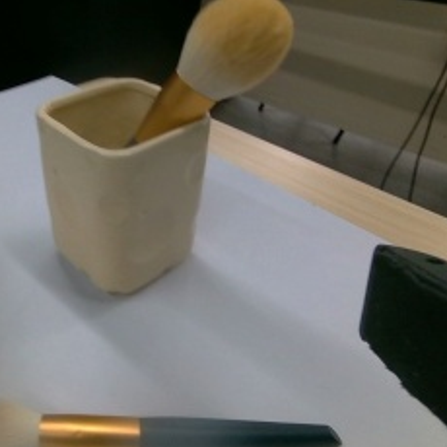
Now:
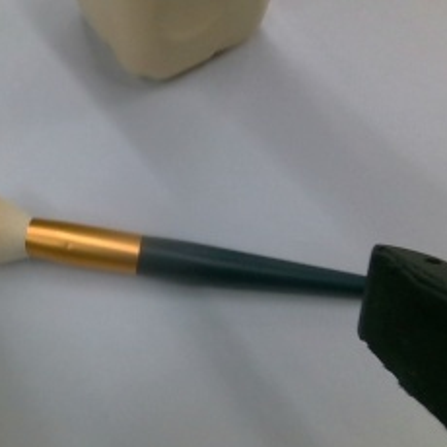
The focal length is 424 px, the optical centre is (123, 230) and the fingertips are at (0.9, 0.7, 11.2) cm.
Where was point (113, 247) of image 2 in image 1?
[117, 432]
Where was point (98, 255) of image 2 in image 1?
[104, 440]
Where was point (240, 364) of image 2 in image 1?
out of view
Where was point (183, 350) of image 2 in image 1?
out of view
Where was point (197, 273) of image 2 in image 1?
[191, 444]
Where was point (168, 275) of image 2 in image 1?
out of view
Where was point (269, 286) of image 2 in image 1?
out of view
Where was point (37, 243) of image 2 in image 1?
[50, 437]
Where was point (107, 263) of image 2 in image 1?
out of view
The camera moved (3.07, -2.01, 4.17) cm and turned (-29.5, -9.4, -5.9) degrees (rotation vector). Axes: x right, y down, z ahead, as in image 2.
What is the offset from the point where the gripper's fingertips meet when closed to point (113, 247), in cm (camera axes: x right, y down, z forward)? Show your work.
Same point in image 1: (117, 432)
Lens distortion: small
Corrected for the turn = (117, 432) rotated by (29.5, 9.4, 5.9) degrees = (177, 203)
Disparity in x = 177 - 113 = 64 px
Pixels from centre = 177 - 123 = 54 px
Depth = (focal length * move right - pixels from centre * move ahead) / disparity = (424 * 3.07 - 54 * 4.17) / 64 = (1301.68 - 225.18) / 64 = 1076.5 / 64 = 16.8 cm
Right of the camera = (x - centre x) * depth / focal length = (113 - 123) * 16.8 / 424 = -0.4 cm
Down from the camera = (y - centre y) * depth / focal length = (247 - 230) * 16.8 / 424 = 0.7 cm
From the fingertips = (right, down, depth) - fingertips = (-0.4, 0.7, 16.8) - (0.9, 0.7, 11.2) = (-1.3, 0.0, 5.6) cm
If I closed now, would that point be between the fingertips? no
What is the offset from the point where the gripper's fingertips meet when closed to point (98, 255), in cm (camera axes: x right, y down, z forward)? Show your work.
Same point in image 1: (104, 440)
Lens distortion: small
Corrected for the turn = (104, 440) rotated by (29.5, 9.4, 5.9) degrees = (165, 208)
Disparity in x = 165 - 98 = 67 px
Pixels from centre = 165 - 123 = 42 px
Depth = (focal length * move right - pixels from centre * move ahead) / disparity = (424 * 3.07 - 42 * 4.17) / 67 = (1301.68 - 175.14) / 67 = 1126.54 / 67 = 16.8 cm
Right of the camera = (x - centre x) * depth / focal length = (98 - 123) * 16.8 / 424 = -1.0 cm
Down from the camera = (y - centre y) * depth / focal length = (255 - 230) * 16.8 / 424 = 1.0 cm
From the fingertips = (right, down, depth) - fingertips = (-1.0, 1.0, 16.8) - (0.9, 0.7, 11.2) = (-1.9, 0.3, 5.6) cm
If I closed now, would that point be between the fingertips? no
